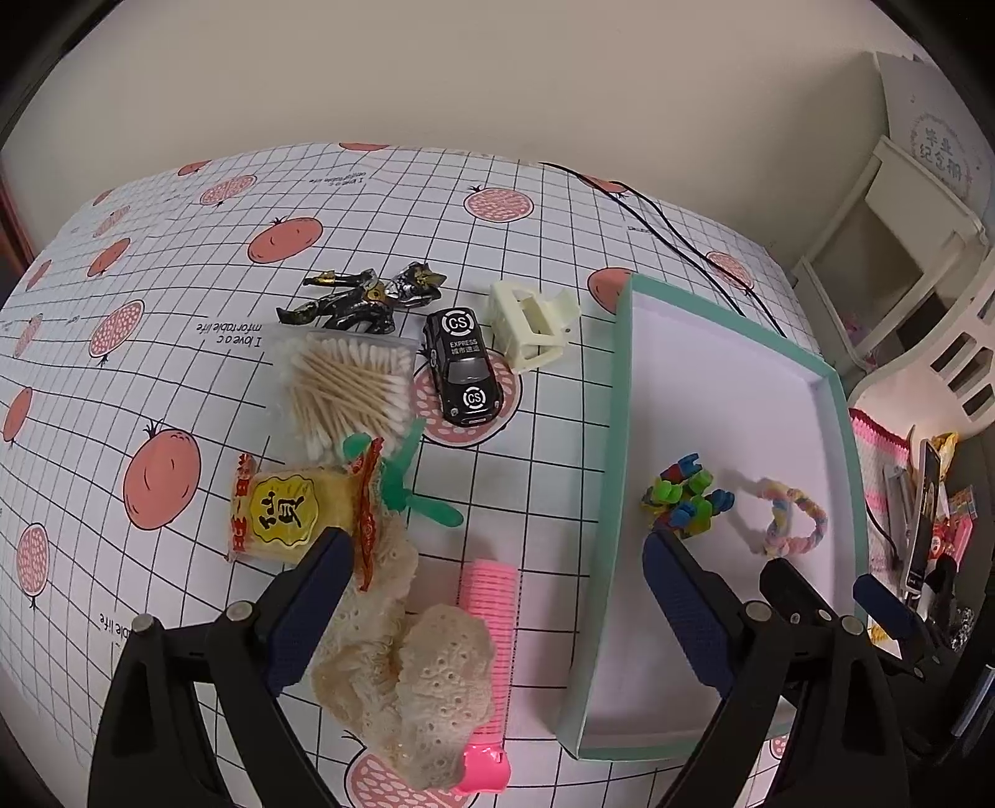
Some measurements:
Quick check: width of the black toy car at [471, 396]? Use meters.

0.031 meters

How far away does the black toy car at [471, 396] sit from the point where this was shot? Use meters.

The camera is 0.193 meters from the black toy car at [471, 396].

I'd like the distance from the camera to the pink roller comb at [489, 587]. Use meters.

Around 0.145 meters.

